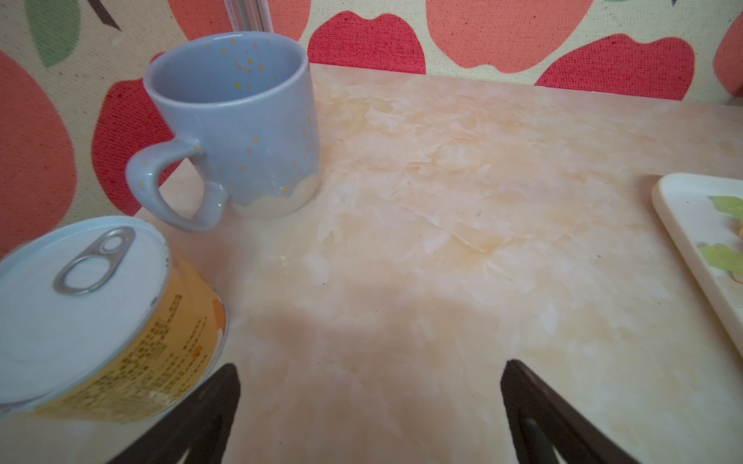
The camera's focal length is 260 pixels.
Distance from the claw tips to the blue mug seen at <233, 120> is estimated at 12.7 cm.
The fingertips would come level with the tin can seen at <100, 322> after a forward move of 1.1 cm.
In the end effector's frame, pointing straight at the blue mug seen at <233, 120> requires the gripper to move up.
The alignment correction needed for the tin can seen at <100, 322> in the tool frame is 10.2 cm left and 1.3 cm up.
